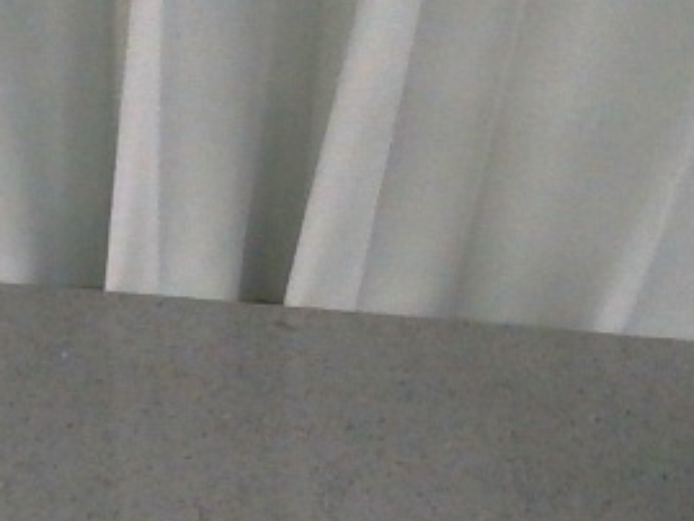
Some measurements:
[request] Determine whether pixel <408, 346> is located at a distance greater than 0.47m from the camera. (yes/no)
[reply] Yes.
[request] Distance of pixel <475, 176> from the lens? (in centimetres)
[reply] About 63.7cm from the camera.
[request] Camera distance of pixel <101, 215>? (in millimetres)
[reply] Looks like 677mm.
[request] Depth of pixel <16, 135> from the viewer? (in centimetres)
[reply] The depth is 61.9cm.
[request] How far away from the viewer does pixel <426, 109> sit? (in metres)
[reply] It's about 0.608m away.
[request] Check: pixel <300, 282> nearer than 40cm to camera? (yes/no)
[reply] No.
